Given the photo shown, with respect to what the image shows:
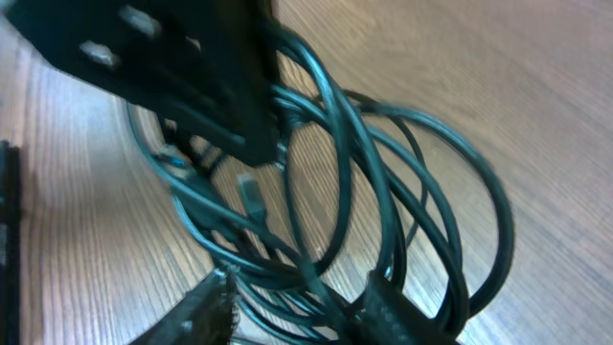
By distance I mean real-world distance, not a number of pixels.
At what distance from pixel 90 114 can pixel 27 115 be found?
0.332ft

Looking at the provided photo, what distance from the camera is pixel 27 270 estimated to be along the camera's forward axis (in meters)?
0.31

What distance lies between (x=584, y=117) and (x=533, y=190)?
10.7 centimetres

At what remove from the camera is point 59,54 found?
0.291 feet

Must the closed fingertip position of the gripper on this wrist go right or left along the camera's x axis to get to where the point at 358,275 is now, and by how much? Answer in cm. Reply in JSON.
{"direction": "right", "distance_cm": 4.7}

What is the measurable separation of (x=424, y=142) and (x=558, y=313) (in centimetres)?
17.7

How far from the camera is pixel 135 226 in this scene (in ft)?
1.04

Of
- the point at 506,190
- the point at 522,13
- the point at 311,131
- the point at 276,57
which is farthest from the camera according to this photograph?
the point at 522,13

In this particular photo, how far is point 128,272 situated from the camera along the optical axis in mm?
295

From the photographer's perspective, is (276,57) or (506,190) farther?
(506,190)

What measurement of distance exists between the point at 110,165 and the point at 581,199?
0.48m

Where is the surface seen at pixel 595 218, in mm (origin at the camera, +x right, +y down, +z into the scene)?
(248, 41, 262)

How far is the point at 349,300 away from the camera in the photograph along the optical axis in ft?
0.84

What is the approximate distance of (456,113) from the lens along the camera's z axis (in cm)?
33.2

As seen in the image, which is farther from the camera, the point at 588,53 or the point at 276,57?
the point at 588,53

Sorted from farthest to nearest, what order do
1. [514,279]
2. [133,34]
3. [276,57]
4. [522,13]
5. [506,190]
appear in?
[522,13] → [506,190] → [514,279] → [276,57] → [133,34]

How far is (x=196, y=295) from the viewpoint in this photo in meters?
0.07

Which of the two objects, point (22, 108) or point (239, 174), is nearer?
point (239, 174)

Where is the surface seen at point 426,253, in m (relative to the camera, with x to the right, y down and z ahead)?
(0.106, 0.071, 0.266)

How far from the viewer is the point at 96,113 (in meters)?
0.41

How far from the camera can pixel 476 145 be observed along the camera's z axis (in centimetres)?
31.1

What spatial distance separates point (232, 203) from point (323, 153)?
10.7 cm

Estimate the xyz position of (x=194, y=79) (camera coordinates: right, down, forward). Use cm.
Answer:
(-3.6, -3.0, 10.3)

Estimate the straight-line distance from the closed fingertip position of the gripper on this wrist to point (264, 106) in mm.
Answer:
59

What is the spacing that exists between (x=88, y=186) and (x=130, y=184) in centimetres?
5.3

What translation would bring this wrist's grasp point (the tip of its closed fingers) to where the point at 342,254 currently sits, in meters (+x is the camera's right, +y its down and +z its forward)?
(0.034, 0.039, 0.181)

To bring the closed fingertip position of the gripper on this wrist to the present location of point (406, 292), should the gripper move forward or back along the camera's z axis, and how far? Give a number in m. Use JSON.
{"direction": "forward", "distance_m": 0.159}
